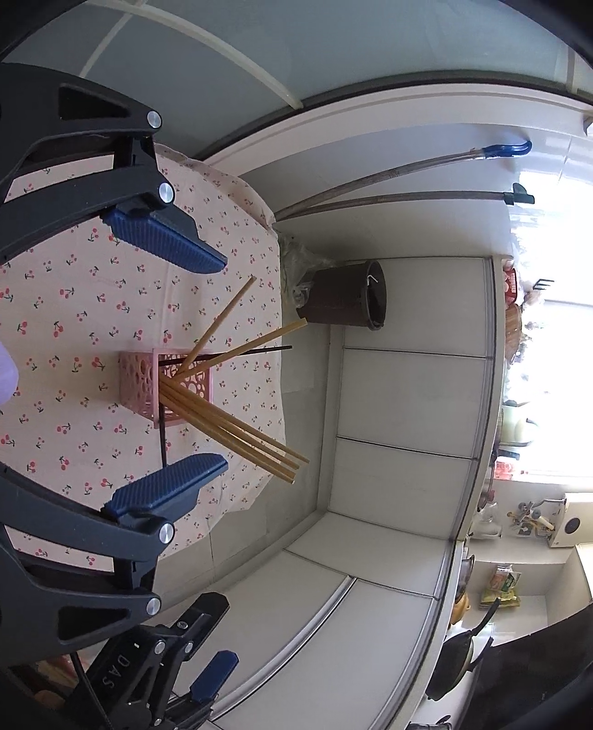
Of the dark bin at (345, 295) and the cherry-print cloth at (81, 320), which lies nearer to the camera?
The cherry-print cloth.
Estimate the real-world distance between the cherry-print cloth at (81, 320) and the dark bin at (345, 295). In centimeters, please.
Around 80.5 centimetres.
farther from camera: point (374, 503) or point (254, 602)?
Point (374, 503).
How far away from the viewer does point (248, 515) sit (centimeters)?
Around 91.1 centimetres.
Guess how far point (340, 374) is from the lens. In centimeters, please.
Around 124.9 centimetres.
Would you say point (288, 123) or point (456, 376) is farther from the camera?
Point (456, 376).
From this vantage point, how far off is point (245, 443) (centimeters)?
Around 26.6 centimetres.
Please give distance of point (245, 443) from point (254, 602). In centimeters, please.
Around 78.3 centimetres.
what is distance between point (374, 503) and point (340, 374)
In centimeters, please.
Around 61.8 centimetres.
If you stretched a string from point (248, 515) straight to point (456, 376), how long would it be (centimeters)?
Around 93.9 centimetres.
